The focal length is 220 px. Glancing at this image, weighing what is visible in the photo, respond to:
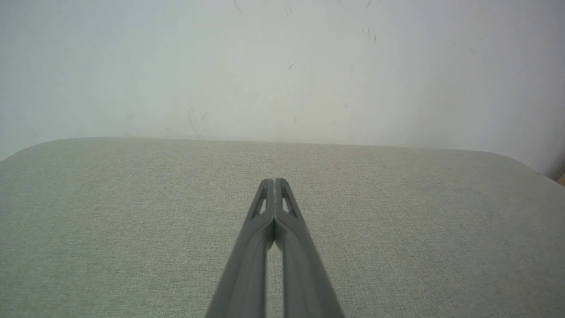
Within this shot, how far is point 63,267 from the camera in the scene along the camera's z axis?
184mm

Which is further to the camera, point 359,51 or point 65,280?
point 359,51

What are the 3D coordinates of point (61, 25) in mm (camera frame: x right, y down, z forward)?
(-459, -296, 415)

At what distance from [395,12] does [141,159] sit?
1.907 ft

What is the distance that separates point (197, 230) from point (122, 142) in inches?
11.27

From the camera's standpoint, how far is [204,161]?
347 mm

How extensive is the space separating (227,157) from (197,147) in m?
0.071

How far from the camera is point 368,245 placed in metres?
0.238

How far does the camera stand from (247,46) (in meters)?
0.470

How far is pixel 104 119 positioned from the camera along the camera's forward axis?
0.535 meters

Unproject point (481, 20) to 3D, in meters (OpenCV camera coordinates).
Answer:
(0.463, -0.345, 0.474)

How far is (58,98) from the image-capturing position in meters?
0.495

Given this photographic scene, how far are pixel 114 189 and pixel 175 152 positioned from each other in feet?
0.380

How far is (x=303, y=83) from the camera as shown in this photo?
52.4cm

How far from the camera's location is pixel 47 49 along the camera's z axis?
1.429ft

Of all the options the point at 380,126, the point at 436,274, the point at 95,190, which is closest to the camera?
the point at 436,274

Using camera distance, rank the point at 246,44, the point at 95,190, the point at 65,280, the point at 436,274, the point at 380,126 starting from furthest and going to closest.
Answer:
the point at 380,126 > the point at 246,44 > the point at 95,190 > the point at 436,274 > the point at 65,280

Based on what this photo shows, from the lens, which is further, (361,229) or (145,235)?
(361,229)

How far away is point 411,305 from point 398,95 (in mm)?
520

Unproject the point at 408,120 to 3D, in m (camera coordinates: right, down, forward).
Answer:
(0.354, -0.134, 0.603)

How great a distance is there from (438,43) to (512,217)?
0.415 meters

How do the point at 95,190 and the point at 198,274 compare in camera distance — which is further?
the point at 95,190

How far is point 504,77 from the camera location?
1.813 feet
